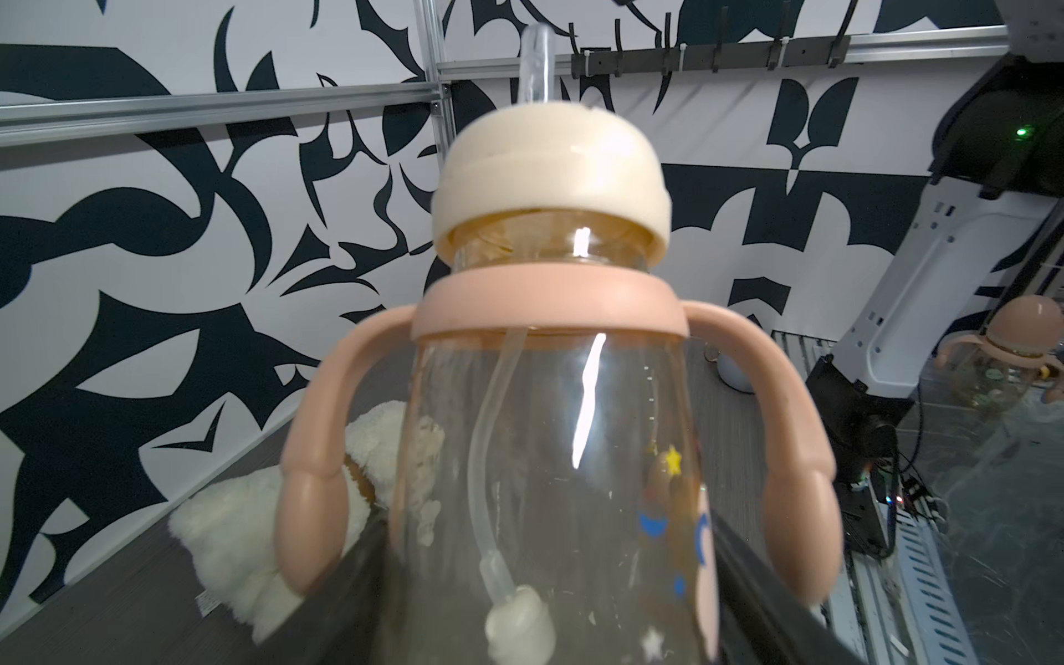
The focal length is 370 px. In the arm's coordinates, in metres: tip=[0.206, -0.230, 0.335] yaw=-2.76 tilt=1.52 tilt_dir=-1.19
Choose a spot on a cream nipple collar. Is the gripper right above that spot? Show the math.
Cream nipple collar: at (550, 172)
Going straight down, the gripper lands at: (542, 530)
Offset right in the image: about 0.005 m
Offset up in the image: about 0.013 m
Image right, in the arm's axes = (cos(yaw), sin(yaw)) = (cos(-2.76), sin(-2.76)) = (-0.928, -0.372)
Image up, in the arm's axes = (-sin(yaw), cos(yaw)) = (0.372, -0.928)
Move = offset right * image right + offset up * image up = 0.005 * (-0.928, -0.372) + 0.013 * (0.372, -0.928) = (0.000, -0.014) m
Target = tip + move = (0.206, -0.230) + (0.000, -0.014) = (0.206, -0.244) m
Length of the move = sqrt(0.000^2 + (-0.014)^2) = 0.014 m
Lined up (within 0.02 m)? 0.014 < 0.02, so yes
